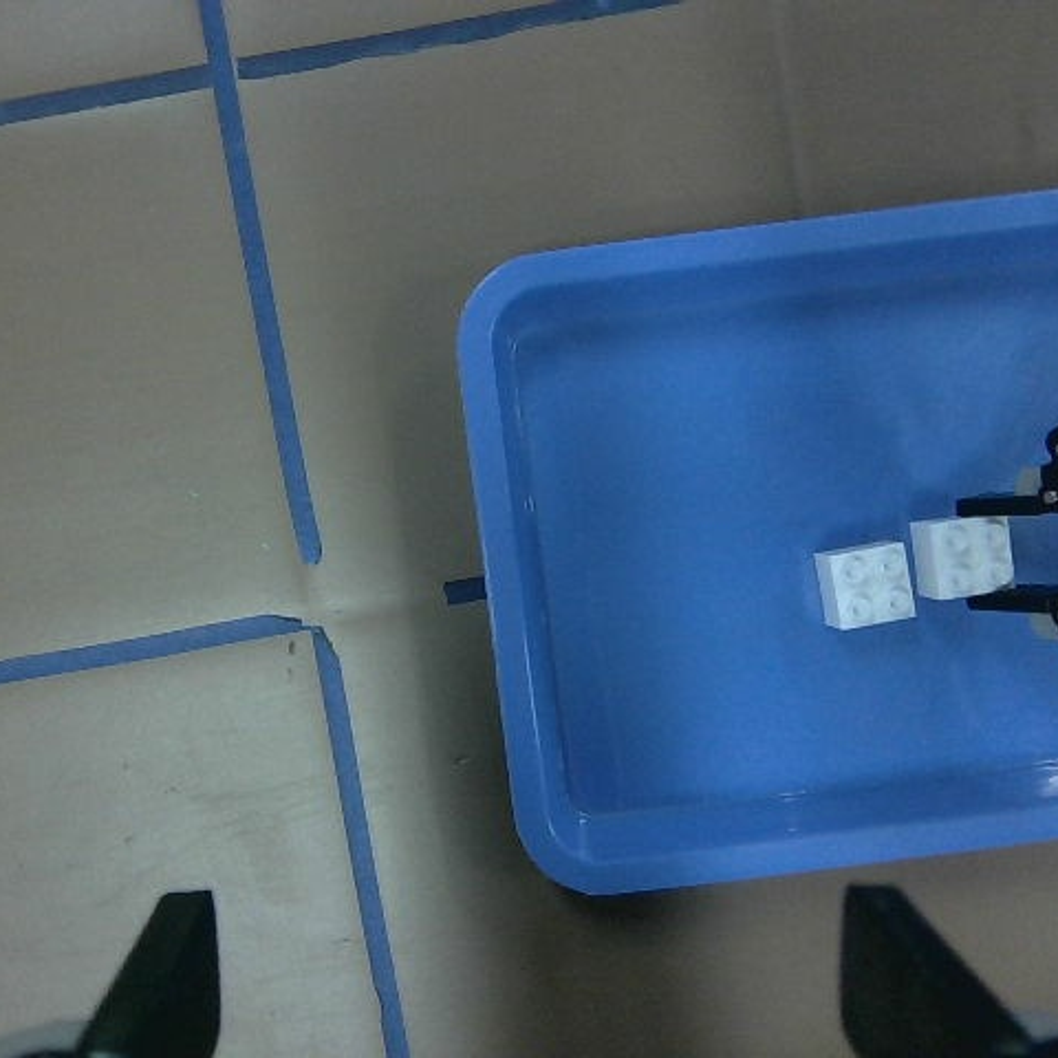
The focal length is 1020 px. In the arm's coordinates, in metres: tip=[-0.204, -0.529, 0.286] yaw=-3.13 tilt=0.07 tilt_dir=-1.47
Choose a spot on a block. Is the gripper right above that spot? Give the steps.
Block: pixel (862, 583)
Where the gripper would land: (490, 652)
Offset right in the picture: about 0.156 m
Offset up in the picture: about 0.026 m
Picture right, in the arm's axes = (cos(yaw), sin(yaw)) = (cos(-3.13), sin(-3.13)) = (-1.000, -0.012)
Picture up, in the arm's axes = (-sin(yaw), cos(yaw)) = (0.012, -1.000)
Move = offset right * picture right + offset up * picture up = 0.156 * (-1.000, -0.012) + 0.026 * (0.012, -1.000) = (-0.156, -0.028) m
Target = tip + move = (-0.204, -0.529) + (-0.156, -0.028) = (-0.360, -0.557) m
Distance to move = sqrt((-0.156)^2 + (-0.028)^2) = 0.158 m
Lined up (within 0.02 m)? 0.158 >= 0.02, so no
